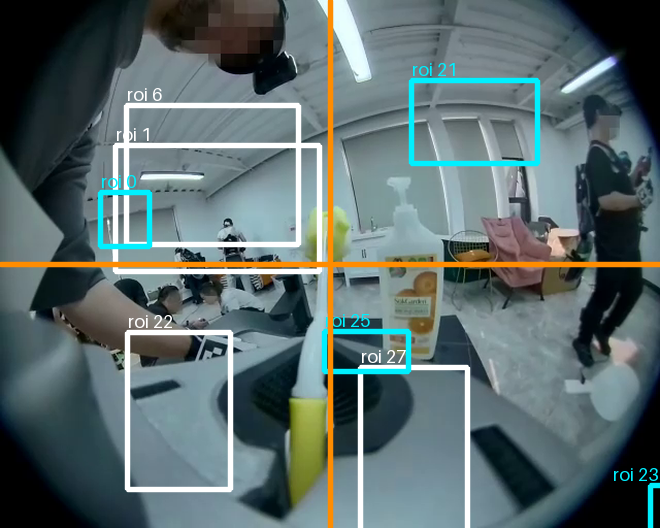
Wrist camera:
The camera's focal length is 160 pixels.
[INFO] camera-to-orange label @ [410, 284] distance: 0.20 m
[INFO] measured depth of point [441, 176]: 1.98 m
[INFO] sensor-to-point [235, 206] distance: 3.54 m
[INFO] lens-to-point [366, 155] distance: 2.32 m
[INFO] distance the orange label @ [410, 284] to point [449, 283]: 2.28 m
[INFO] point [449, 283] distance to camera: 1.77 m
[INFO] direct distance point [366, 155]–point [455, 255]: 2.13 m
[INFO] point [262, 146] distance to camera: 2.53 m
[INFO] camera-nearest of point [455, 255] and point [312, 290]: Point [455, 255]
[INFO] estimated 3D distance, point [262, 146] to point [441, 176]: 3.31 m
